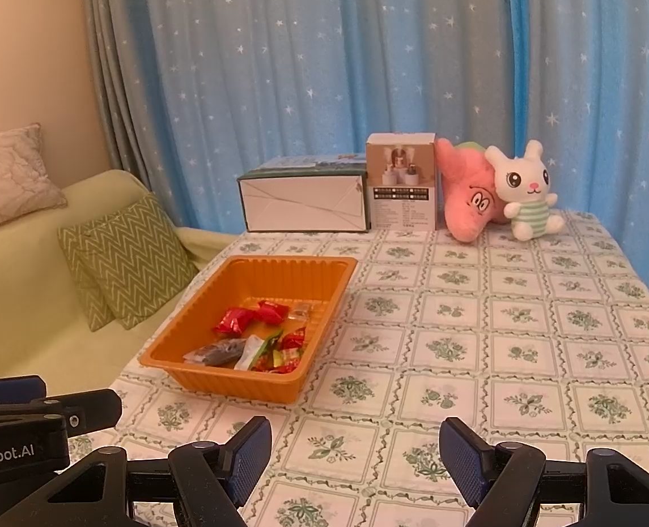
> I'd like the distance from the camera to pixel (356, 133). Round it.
118 cm
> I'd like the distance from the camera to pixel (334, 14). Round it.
101 cm
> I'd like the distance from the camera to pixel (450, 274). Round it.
67 cm
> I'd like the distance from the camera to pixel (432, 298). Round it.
62 cm
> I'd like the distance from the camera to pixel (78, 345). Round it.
122 cm
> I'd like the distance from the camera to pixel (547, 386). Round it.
43 cm
